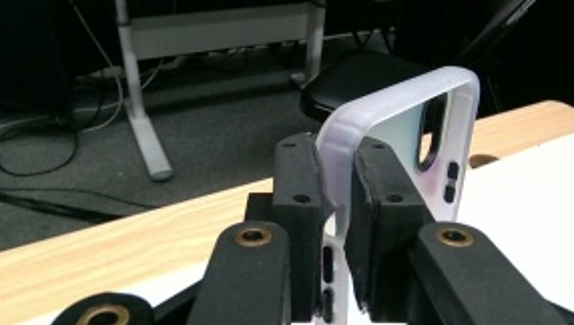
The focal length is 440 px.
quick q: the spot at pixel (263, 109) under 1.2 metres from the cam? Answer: no
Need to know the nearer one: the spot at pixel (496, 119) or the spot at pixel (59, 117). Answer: spot at pixel (496, 119)
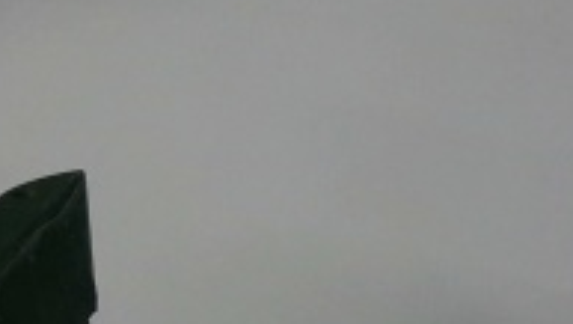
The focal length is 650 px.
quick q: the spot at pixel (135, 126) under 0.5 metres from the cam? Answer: yes
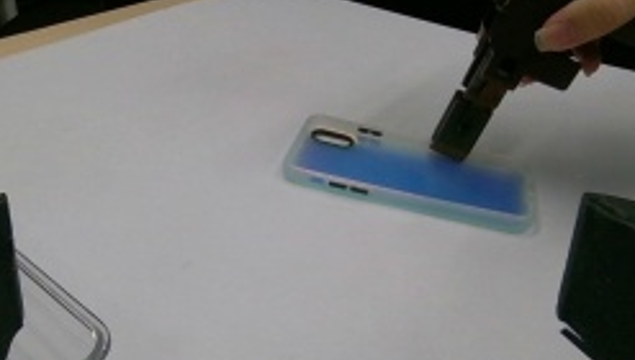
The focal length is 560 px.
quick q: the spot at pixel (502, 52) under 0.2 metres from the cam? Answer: no
